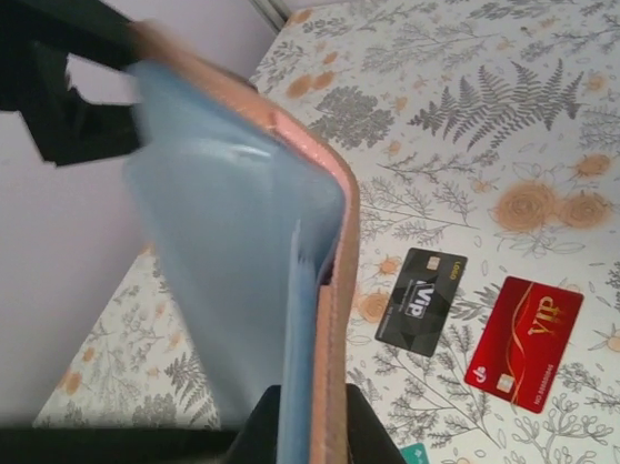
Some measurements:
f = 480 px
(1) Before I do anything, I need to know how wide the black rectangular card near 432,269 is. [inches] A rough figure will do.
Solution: about 2 inches
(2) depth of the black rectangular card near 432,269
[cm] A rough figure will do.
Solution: about 39 centimetres
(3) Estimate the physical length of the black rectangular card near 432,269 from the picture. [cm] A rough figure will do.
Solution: about 8 centimetres
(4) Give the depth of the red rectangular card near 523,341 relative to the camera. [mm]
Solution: about 325 millimetres
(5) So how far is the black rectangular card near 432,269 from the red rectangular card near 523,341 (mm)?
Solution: about 93 millimetres
